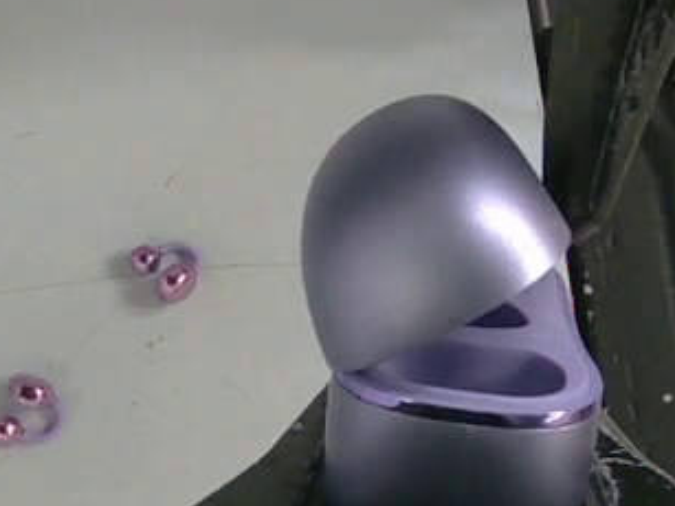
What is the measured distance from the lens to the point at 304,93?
17.34 inches

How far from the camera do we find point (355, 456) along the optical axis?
3.46 inches

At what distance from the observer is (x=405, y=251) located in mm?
89

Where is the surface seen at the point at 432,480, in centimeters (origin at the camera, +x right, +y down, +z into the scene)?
(0.9, 2.1, 8.5)

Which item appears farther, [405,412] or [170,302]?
[170,302]

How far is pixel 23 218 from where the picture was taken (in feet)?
1.370

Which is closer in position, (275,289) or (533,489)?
(533,489)

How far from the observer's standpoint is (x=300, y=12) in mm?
450

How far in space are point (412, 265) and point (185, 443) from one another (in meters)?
0.326

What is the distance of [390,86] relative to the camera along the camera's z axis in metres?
0.444

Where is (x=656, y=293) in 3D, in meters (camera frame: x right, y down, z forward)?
(0.149, 0.019, 0.424)

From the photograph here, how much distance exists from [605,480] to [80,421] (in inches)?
13.13

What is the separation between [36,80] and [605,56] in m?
0.370

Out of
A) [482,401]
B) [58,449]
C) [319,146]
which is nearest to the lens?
[482,401]

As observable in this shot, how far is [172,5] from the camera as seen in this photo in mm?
447

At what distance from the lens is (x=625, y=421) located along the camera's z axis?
40.9 cm

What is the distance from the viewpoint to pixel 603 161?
0.352 feet

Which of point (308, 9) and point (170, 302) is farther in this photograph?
point (308, 9)

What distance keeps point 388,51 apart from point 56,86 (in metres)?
0.147

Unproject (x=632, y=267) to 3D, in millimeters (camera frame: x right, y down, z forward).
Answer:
(138, 7, 427)

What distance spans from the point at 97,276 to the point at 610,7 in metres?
0.339

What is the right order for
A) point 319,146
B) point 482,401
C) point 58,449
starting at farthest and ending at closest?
point 319,146
point 58,449
point 482,401
